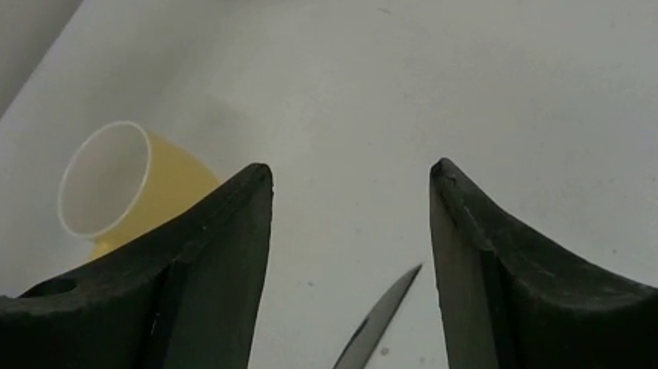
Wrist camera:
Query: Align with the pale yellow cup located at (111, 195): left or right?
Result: left
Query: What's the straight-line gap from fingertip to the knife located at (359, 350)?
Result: about 10.0 inches
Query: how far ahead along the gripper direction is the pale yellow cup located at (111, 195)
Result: about 5.4 inches
